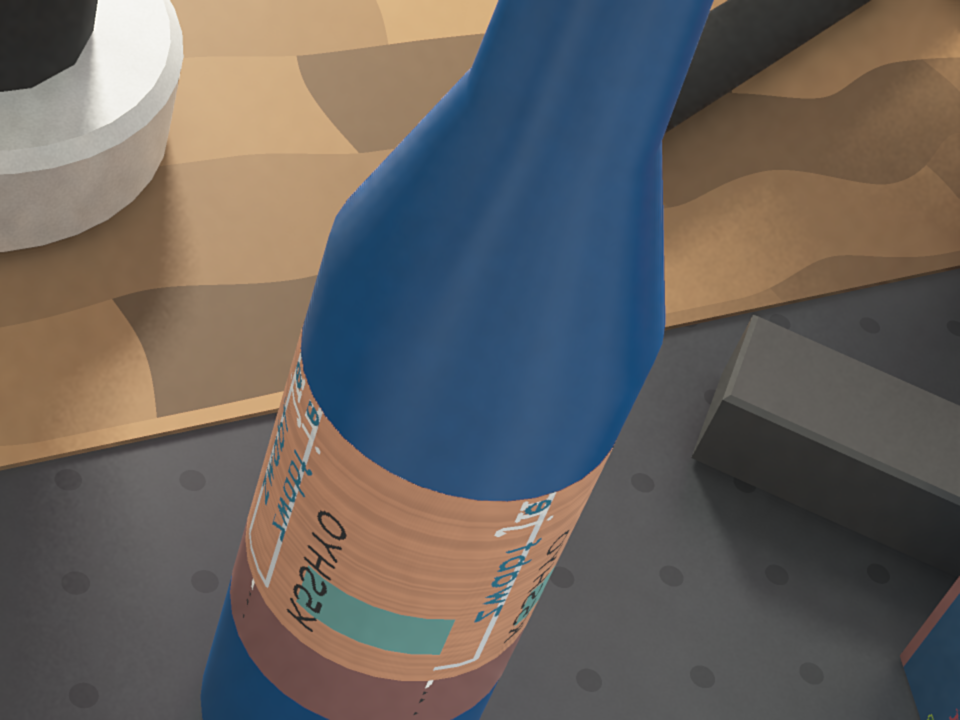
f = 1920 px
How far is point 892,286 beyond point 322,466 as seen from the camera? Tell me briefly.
Around 23.9 cm deeper.
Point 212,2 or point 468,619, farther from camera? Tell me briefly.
Point 212,2 is the more distant one.
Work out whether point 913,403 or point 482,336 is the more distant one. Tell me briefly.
Point 913,403 is more distant.
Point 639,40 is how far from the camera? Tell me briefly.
Point 639,40 sits about 27.3 cm away.
